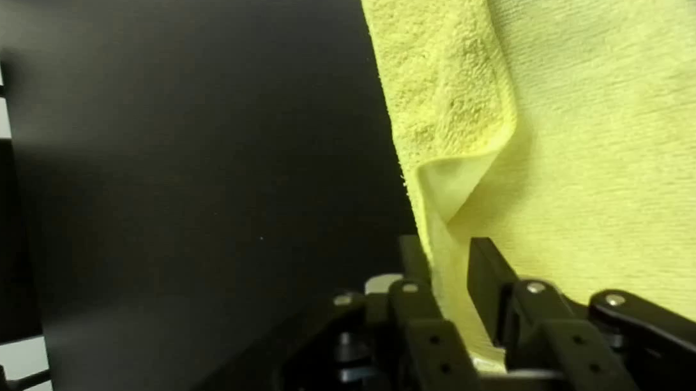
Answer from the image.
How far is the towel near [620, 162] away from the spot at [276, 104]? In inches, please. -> 9.1 inches
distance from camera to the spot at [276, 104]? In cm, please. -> 34.3 centimetres
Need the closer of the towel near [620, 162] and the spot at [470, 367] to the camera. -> The spot at [470, 367]
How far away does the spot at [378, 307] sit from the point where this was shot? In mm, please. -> 127 millimetres
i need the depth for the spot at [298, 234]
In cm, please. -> 33.6 centimetres
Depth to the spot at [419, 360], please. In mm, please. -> 90 millimetres
